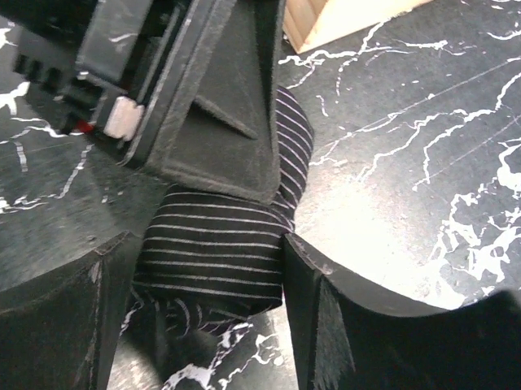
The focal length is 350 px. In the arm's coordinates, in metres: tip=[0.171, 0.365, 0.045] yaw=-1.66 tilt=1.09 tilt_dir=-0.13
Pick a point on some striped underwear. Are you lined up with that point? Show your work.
Striped underwear: at (207, 271)
Spot straight below the gripper: (206, 240)
Offset right in the picture ≈ -0.001 m
Offset up in the picture ≈ -0.014 m
Picture right, in the arm's axes = (cos(yaw), sin(yaw)) = (cos(-1.66), sin(-1.66)) = (-0.089, -0.996)
Picture up, in the arm's axes = (-sin(yaw), cos(yaw)) = (0.996, -0.089)
Move = offset right * picture right + offset up * picture up = -0.001 * (-0.089, -0.996) + (-0.014) * (0.996, -0.089) = (-0.014, 0.002) m
New position = tip + move = (0.171, 0.365) + (-0.014, 0.002) = (0.157, 0.367) m
Distance to move = sqrt((-0.014)^2 + 0.002^2) = 0.014 m
Lined up (within 0.02 m)? 0.014 < 0.02, so yes
